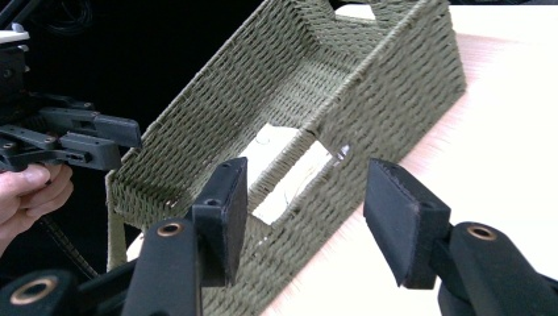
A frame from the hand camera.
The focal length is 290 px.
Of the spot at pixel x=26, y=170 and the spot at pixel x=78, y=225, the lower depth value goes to the spot at pixel x=26, y=170.
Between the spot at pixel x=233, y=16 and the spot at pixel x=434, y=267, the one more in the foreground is the spot at pixel x=434, y=267.
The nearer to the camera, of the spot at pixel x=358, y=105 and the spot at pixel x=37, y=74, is the spot at pixel x=358, y=105.
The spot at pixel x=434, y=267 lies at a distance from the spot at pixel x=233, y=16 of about 1.033 m.
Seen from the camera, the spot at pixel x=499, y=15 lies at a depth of 0.317 m.
